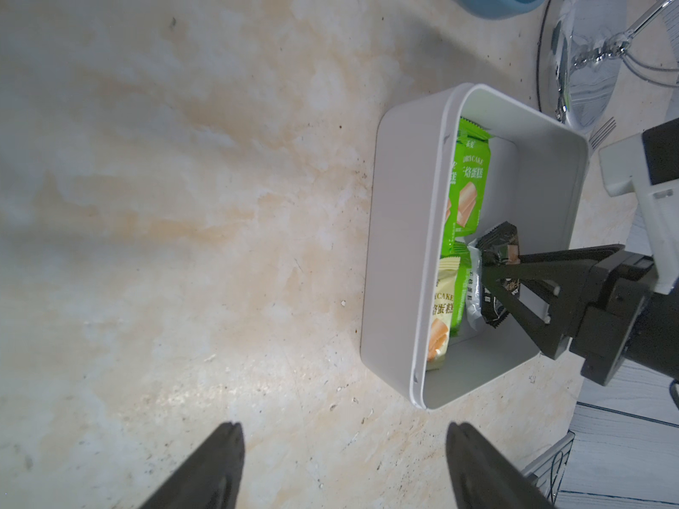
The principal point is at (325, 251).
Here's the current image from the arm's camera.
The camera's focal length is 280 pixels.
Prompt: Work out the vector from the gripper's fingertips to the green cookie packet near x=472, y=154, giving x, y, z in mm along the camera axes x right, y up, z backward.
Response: 100, 124, -108

